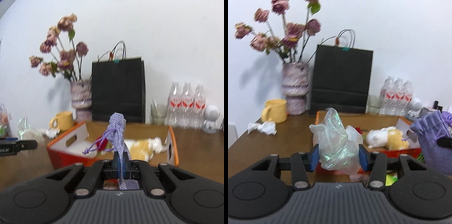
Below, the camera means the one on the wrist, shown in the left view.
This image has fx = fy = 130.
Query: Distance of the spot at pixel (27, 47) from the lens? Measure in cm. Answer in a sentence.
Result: The distance between the lens and the spot at pixel (27, 47) is 91.1 centimetres.
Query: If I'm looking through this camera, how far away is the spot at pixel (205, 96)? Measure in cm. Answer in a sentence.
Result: From the lens, the spot at pixel (205, 96) is about 48.4 centimetres away.
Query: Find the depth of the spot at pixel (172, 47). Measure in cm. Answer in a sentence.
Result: The spot at pixel (172, 47) appears at a camera distance of 52.8 centimetres.
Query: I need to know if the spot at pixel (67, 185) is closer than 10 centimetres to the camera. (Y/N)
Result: Y
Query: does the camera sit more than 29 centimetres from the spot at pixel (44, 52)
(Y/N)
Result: Y
